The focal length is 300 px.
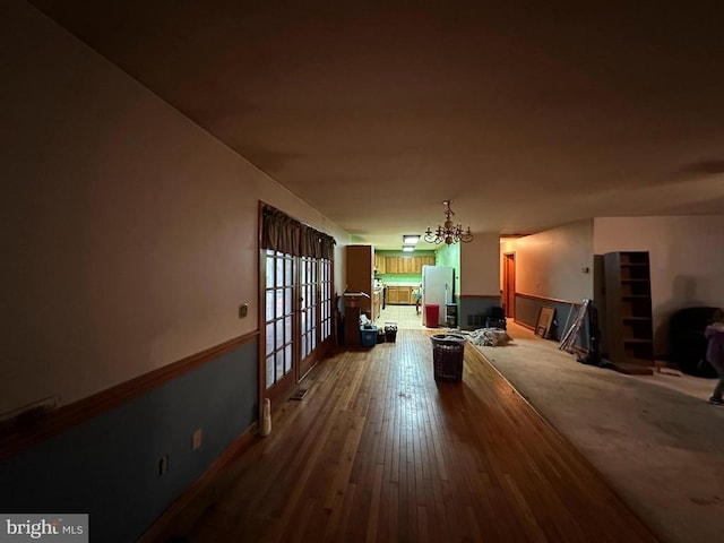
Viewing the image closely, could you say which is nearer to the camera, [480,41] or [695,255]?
[480,41]

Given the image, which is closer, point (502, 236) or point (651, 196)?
point (651, 196)

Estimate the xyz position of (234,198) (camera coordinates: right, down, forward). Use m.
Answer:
(-1.01, -0.58, 2.37)

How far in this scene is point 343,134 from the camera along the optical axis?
201 centimetres

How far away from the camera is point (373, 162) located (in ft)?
8.34

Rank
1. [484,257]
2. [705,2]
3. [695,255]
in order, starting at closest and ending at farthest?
[705,2]
[695,255]
[484,257]

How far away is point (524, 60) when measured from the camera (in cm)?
130

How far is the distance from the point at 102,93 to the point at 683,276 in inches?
287

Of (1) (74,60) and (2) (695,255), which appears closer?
(1) (74,60)

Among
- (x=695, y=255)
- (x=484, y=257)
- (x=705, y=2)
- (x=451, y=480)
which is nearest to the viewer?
(x=705, y=2)

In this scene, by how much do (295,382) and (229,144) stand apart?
2.80 metres

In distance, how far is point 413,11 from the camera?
3.48 feet

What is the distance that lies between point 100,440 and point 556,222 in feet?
22.1

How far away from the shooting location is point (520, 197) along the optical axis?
3.76 metres

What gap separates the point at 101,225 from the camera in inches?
51.2

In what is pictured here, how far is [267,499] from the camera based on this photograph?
1.88 m

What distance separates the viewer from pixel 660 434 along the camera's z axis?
2629 millimetres

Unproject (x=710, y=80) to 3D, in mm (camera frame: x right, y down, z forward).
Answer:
(1684, -920, 1443)

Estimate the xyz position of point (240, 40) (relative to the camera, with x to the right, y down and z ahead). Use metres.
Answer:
(-0.48, -0.92, 1.19)

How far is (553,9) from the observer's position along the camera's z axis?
3.43 ft

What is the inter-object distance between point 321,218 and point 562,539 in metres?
4.44

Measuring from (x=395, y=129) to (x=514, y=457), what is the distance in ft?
8.43

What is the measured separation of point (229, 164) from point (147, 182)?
2.72 ft
